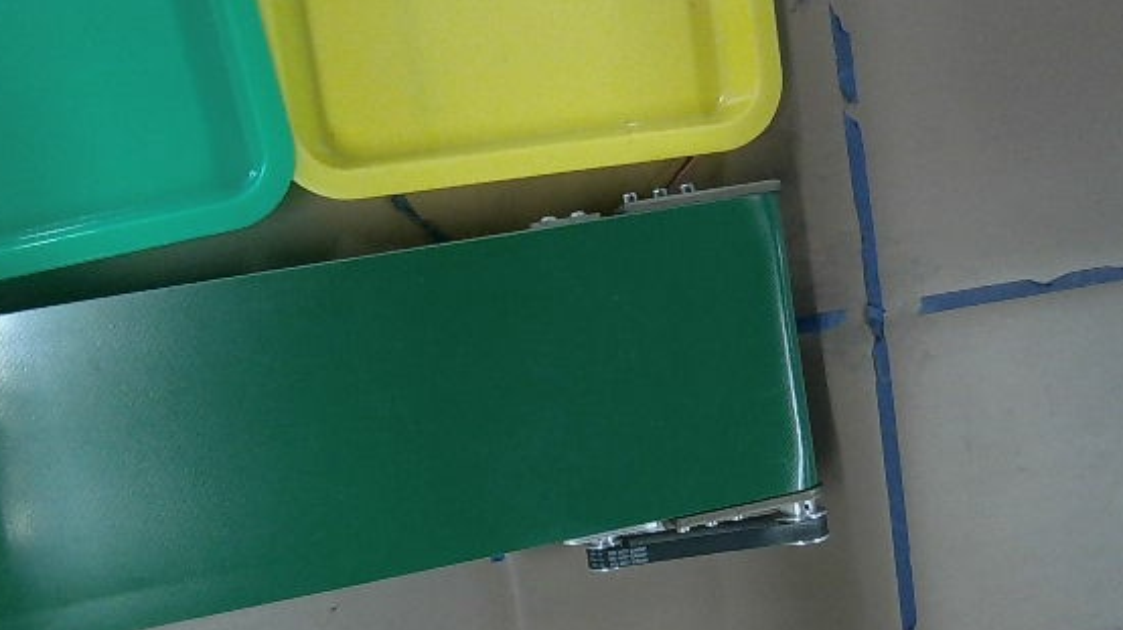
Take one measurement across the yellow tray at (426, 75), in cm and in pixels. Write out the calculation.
True span: about 25.1 cm
Edge pixels: (282, 82), (779, 82)
Span in pixels = 779 - 282 = 497 px
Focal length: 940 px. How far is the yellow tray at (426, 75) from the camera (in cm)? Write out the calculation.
Distance = focal length * true span / span in pixels = 940 * 25.1 / 497 = 47.5 cm
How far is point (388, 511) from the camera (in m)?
0.439
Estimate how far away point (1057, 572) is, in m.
0.589
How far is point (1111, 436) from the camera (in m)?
0.585
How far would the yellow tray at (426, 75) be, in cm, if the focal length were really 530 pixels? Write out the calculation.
Distance = focal length * true span / span in pixels = 530 * 25.1 / 497 = 26.8 cm
